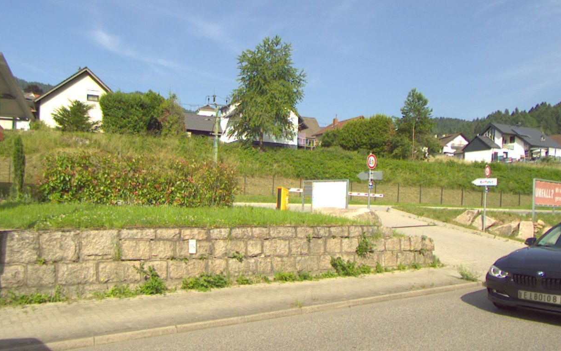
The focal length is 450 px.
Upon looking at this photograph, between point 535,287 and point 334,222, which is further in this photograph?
point 334,222

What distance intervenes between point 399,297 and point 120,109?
47018 mm

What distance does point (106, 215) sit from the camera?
728cm

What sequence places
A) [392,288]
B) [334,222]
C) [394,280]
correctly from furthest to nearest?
1. [334,222]
2. [394,280]
3. [392,288]

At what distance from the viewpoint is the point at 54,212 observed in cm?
690

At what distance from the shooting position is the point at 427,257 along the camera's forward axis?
11.3m

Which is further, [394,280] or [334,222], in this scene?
[334,222]

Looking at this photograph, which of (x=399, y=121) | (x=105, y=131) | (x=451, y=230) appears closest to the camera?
(x=451, y=230)

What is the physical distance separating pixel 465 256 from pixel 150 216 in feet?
29.3

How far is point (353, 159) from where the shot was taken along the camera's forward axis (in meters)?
59.1

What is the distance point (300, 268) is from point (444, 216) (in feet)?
39.9

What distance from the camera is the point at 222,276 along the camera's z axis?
24.7ft

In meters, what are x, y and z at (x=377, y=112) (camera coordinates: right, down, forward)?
(15.50, -9.68, 77.06)

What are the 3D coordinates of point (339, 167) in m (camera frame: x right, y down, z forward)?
(6.94, -0.82, 56.30)

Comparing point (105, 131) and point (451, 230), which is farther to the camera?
point (105, 131)

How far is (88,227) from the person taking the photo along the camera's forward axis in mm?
6270

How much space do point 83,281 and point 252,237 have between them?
10.2 feet

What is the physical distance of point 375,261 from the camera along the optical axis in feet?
32.9

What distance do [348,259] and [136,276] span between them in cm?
452

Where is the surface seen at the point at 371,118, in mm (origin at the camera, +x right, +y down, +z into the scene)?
(14504, -8751, 76874)

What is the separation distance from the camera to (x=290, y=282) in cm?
796

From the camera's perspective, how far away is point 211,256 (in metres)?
7.53

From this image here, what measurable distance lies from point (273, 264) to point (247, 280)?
0.67 meters
